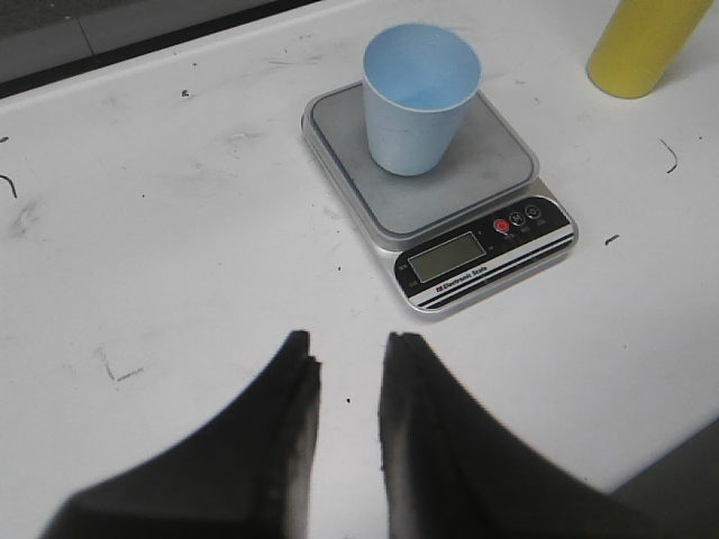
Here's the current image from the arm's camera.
| estimated depth of the spot at pixel [32, 33] | 44.8 centimetres. |
| estimated depth of the spot at pixel [543, 27] | 55.4 centimetres. |
| estimated depth of the spot at pixel [637, 170] | 47.0 centimetres. |
| estimated depth of the spot at pixel [109, 166] | 44.1 centimetres. |
| estimated depth of the spot at pixel [29, 399] | 35.0 centimetres. |
| estimated depth of the spot at pixel [34, 387] | 35.3 centimetres. |
| the spot at pixel [215, 472] camera distance | 6.7 centimetres. |
